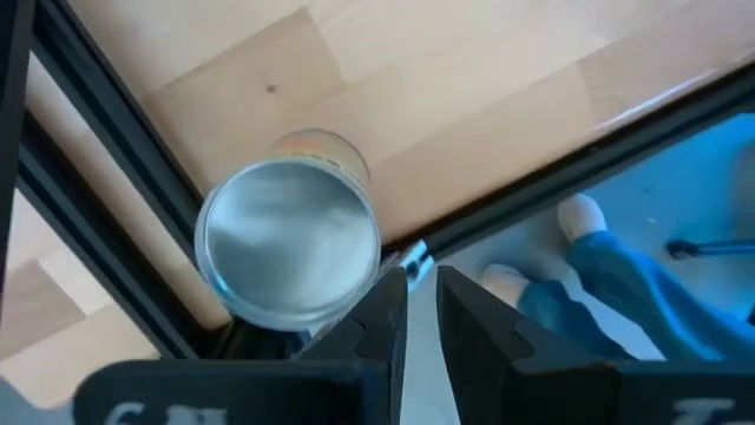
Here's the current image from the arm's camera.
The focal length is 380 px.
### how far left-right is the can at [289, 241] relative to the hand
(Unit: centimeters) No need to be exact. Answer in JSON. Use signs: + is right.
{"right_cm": -5}

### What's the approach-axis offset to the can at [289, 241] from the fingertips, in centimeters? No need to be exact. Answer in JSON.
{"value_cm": 5}

